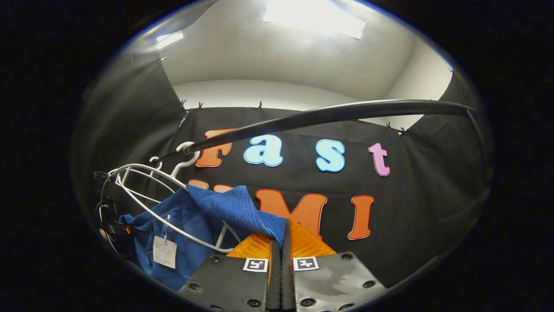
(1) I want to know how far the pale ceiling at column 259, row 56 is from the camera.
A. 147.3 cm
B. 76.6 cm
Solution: A.
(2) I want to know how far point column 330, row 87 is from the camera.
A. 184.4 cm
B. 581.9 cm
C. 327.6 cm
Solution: A.
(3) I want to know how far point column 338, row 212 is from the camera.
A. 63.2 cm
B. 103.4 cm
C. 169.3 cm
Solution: A.
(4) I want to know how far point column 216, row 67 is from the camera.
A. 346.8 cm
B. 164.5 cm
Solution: B.
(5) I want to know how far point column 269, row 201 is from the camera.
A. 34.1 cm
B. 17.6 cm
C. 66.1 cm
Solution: C.
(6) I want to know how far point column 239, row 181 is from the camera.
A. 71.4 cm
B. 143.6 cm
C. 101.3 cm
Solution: A.
